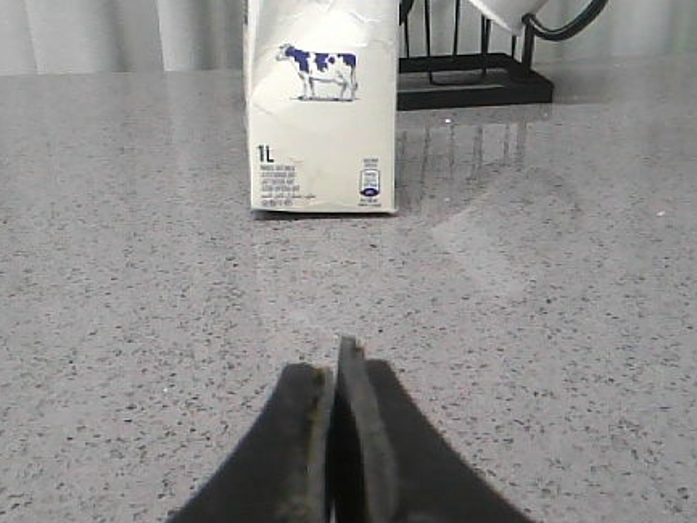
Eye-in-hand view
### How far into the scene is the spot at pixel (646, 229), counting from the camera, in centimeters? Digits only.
38.7

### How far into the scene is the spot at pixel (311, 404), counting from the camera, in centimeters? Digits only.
10.4

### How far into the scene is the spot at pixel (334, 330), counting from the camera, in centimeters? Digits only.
30.6

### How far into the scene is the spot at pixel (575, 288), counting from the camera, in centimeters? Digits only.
33.4

